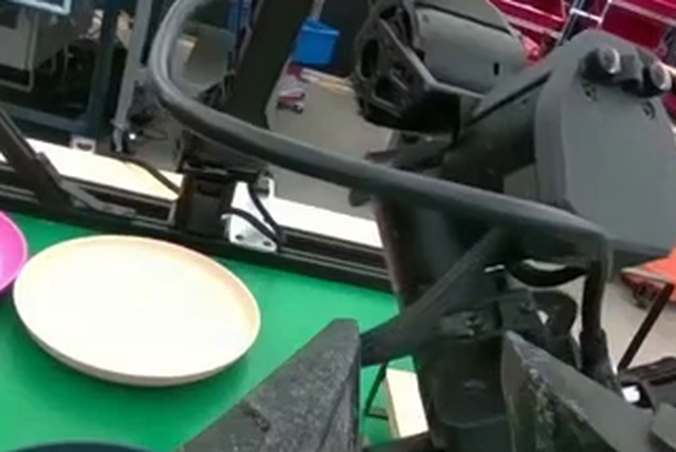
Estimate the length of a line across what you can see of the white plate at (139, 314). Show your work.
Real size ≈ 18.5 cm
Edges: (16, 300), (258, 322)
Apparent size = √((258 − 16)² + (322 − 300)²) = 243 px
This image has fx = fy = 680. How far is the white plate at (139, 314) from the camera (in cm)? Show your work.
Depth = focal length × real size / apparent size = 680 × 18.5 / 243 = 51.8 cm
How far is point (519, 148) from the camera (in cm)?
22.1
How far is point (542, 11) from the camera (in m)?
3.959
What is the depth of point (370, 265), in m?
0.741
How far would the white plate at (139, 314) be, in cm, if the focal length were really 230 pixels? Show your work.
Depth = focal length × real size / apparent size = 230 × 18.5 / 243 = 17.5 cm
